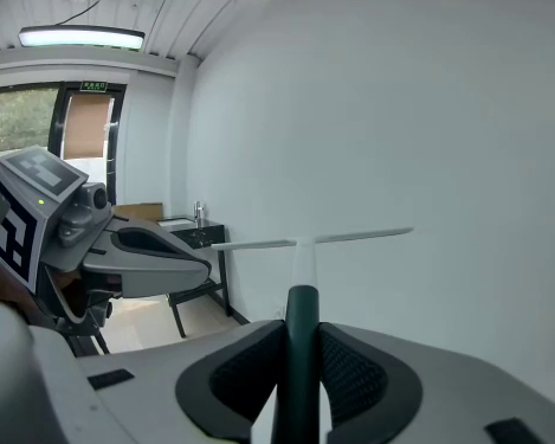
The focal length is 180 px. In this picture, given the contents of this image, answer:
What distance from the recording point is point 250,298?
1.304 metres

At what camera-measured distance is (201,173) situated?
1.792 m

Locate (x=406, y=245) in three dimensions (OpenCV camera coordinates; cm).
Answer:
(44.0, 7.9, 51.2)

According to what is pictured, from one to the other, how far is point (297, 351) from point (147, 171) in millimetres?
2893

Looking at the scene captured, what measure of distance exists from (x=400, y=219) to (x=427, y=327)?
16.40 inches

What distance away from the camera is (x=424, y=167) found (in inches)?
17.77

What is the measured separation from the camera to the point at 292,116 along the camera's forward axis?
2.797 feet

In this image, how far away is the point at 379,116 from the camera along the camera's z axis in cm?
54.4

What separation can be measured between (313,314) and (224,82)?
1.939 m

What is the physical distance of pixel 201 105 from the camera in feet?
5.888

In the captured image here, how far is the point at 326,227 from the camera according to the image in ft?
2.488

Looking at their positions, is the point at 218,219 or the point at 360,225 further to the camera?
the point at 218,219

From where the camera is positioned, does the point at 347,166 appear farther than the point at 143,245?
Yes

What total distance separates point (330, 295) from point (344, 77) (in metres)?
0.985

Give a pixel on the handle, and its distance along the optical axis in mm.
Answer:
(303, 328), 95 mm

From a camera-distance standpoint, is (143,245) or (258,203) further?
(258,203)

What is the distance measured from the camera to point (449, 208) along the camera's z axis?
0.402 meters

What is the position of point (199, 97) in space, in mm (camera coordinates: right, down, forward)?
(-960, -1452, 1863)
